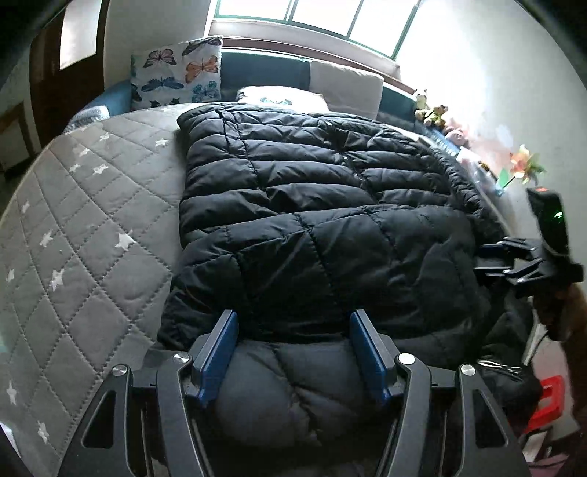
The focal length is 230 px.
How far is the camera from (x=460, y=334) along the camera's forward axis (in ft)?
0.419

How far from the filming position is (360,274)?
13.6 centimetres

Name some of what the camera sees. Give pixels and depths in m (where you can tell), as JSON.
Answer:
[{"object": "paper flower", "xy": [525, 169]}, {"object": "butterfly pillow", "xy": [176, 75], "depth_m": 0.952}, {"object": "grey quilted bed", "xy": [81, 228]}, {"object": "large black puffer jacket", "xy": [312, 206]}, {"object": "red stool", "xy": [547, 400]}]

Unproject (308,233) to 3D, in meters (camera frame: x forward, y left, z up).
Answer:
(0.143, -0.009, 0.013)

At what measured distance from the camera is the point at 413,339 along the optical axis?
12.6cm

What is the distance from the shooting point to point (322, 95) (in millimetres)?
1307

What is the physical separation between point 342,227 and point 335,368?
8.7 centimetres

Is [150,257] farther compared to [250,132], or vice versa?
[250,132]

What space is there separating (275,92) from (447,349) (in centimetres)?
146.4

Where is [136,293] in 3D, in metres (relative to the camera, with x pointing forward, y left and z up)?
(0.153, 0.132, -0.034)

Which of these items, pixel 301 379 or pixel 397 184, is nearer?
pixel 301 379

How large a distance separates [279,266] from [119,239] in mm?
170

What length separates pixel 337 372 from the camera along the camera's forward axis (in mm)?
103

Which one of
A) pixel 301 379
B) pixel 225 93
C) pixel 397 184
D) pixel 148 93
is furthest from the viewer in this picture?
pixel 225 93

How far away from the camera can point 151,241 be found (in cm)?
18.5

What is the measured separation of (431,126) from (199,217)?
2.401m

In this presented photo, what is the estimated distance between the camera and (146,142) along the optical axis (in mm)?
270

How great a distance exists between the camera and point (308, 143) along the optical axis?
0.284m
